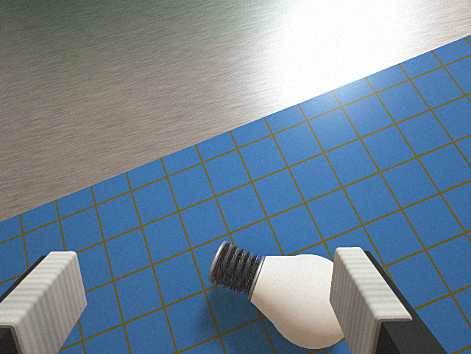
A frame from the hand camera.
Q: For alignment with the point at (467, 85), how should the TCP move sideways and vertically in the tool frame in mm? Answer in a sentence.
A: The move is 182 mm to the right and 68 mm up.
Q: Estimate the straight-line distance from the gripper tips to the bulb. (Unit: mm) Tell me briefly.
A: Around 48 mm to the bulb.
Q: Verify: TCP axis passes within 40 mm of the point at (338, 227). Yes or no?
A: No
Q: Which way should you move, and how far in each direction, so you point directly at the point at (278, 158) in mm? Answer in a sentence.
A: Slide 44 mm to the right and 19 mm up.
